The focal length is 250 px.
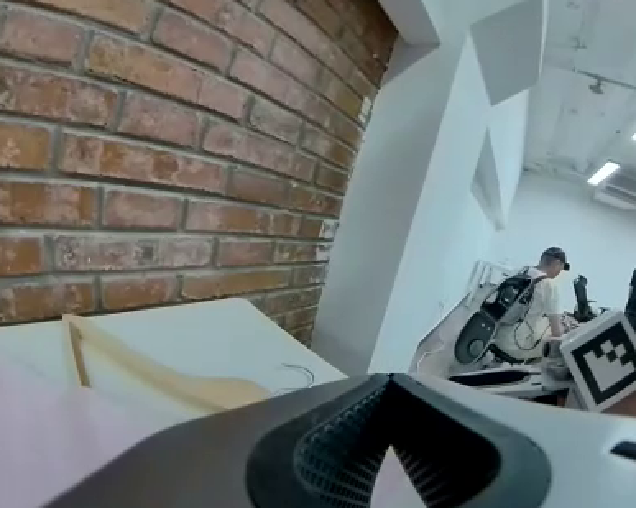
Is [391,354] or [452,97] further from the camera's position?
[391,354]

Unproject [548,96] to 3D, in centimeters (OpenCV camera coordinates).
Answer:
(259.8, -197.9, 182.9)

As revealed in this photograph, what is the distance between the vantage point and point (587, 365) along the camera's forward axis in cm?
10.2

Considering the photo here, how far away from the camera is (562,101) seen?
173.6cm

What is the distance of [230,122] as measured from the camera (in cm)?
36.1

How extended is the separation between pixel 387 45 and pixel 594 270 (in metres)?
4.87

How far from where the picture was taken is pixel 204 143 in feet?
1.14

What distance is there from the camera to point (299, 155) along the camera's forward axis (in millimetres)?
472

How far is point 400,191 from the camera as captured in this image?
0.51 meters

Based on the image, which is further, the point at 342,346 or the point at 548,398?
the point at 342,346

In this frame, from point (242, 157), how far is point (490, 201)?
2512mm

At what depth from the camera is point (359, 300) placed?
0.58 m

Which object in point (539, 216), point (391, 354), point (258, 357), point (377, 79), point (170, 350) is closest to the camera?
point (170, 350)

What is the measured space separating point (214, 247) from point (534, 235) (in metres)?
4.70

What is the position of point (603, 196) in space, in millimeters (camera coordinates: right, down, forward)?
(4718, -1051, 2368)

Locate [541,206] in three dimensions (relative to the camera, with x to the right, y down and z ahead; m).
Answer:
(3.753, -0.867, 3.089)

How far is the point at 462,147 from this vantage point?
22.22 inches

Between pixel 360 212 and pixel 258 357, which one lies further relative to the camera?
pixel 360 212

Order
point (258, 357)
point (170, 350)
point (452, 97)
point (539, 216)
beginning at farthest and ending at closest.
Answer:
point (539, 216)
point (452, 97)
point (258, 357)
point (170, 350)

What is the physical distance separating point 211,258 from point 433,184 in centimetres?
46.8

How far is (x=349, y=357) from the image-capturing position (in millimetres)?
606

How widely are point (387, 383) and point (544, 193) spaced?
4943 millimetres

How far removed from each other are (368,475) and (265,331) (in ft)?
1.04
